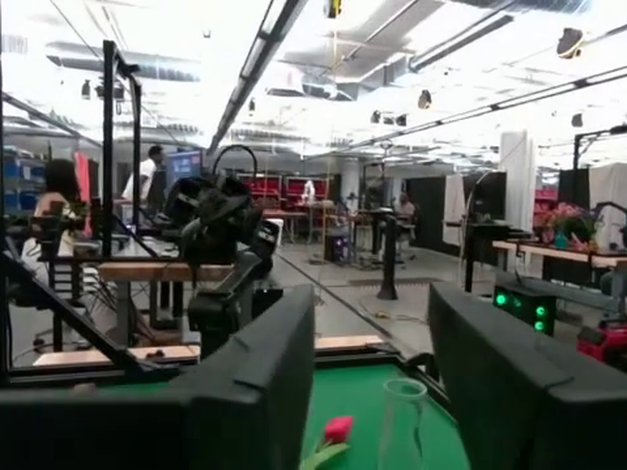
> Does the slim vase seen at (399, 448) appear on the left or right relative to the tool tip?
right
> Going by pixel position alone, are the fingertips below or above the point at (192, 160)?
below
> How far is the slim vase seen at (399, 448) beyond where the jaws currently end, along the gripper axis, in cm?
approximately 23.5 centimeters
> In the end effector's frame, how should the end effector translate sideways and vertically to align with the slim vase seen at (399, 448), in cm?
right by 6.8 centimeters and down by 30.9 centimeters
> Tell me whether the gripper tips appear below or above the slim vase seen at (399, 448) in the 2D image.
above
